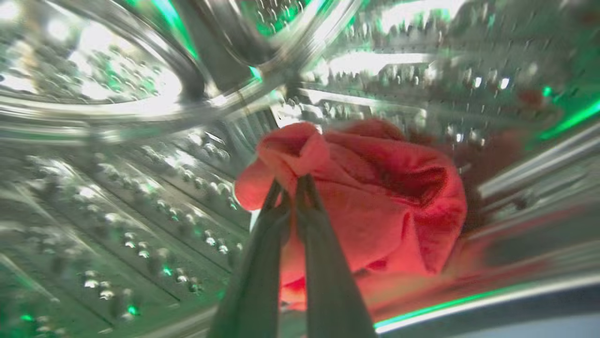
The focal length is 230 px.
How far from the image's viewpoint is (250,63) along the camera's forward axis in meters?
0.330

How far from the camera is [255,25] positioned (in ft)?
0.942

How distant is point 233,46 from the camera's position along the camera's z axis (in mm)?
304
